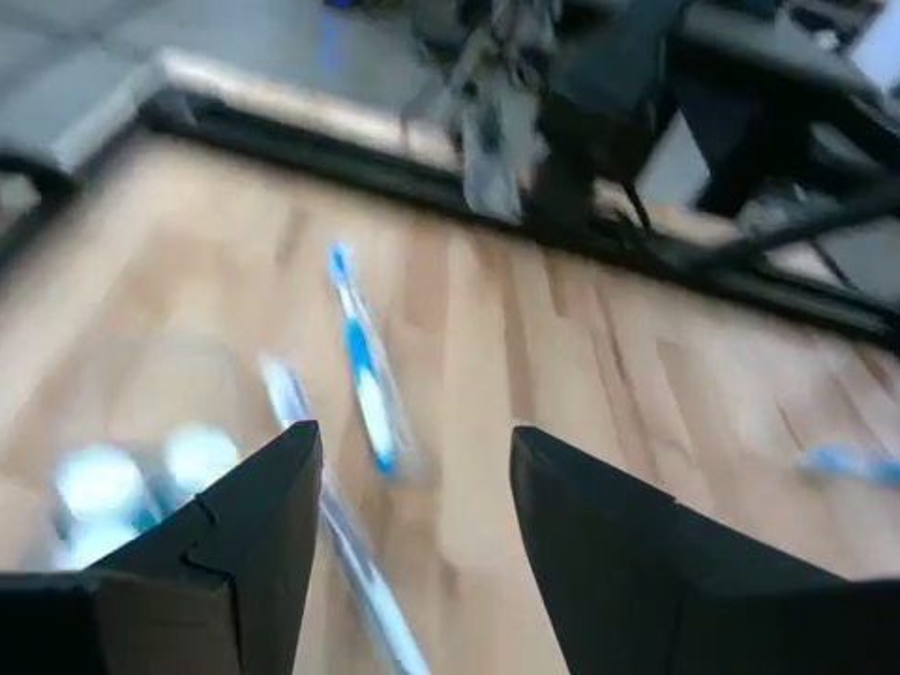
Relative to where the gripper currently aims, the holder @ 109,492 lies 85 mm left and 47 mm down.
Counting only the direction the gripper points, the holder @ 109,492 is ahead of the jaw tips by 56 mm.
